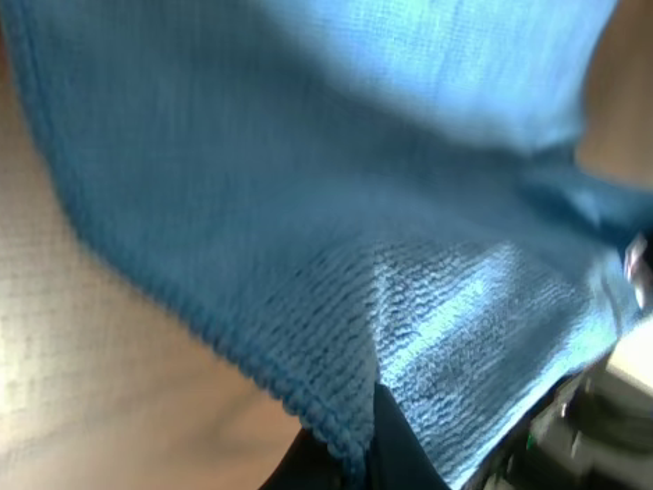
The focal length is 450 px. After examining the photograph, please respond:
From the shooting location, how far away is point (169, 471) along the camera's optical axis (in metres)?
0.193

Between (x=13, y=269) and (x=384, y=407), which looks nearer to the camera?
(x=384, y=407)

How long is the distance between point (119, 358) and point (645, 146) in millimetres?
481

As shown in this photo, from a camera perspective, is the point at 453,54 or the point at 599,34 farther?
the point at 599,34

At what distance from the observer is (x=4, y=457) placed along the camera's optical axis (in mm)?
144

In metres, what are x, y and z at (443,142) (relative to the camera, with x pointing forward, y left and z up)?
(0.212, -0.056, 0.049)

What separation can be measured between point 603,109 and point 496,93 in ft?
0.497

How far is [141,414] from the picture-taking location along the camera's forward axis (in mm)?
170

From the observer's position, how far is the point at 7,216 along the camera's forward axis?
11.6 centimetres

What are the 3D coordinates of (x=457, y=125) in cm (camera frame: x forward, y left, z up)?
(21.4, -6.3, 5.7)

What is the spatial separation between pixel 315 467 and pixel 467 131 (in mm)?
194

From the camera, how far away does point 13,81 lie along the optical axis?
105 millimetres

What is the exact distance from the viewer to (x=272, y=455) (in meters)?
0.237

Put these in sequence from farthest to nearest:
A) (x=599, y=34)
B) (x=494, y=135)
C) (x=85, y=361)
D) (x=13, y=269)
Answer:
(x=599, y=34) → (x=494, y=135) → (x=85, y=361) → (x=13, y=269)

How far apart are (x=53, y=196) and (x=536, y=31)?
0.738 ft

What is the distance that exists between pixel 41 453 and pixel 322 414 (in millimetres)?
124

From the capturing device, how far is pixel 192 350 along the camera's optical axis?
17.2 cm

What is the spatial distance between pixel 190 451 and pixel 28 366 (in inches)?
3.37

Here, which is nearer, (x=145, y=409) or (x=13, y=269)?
(x=13, y=269)

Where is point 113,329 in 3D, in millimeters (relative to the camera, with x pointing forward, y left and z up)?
(148, 68, -27)

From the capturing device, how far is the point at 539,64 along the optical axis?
236 mm

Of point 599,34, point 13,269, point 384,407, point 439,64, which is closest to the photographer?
point 384,407

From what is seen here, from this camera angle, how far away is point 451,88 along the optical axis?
0.664ft
